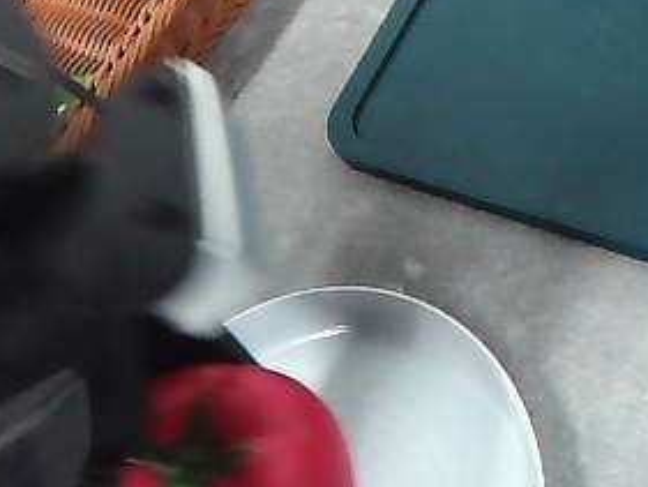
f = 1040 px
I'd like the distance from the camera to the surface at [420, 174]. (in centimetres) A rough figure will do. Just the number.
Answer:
45
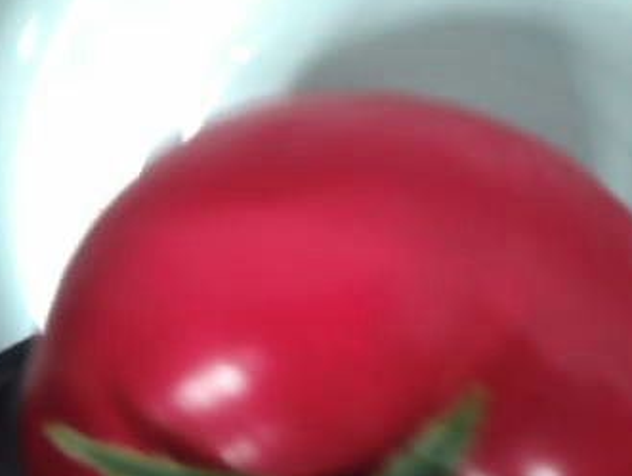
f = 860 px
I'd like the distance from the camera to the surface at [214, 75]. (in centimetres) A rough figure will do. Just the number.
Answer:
14
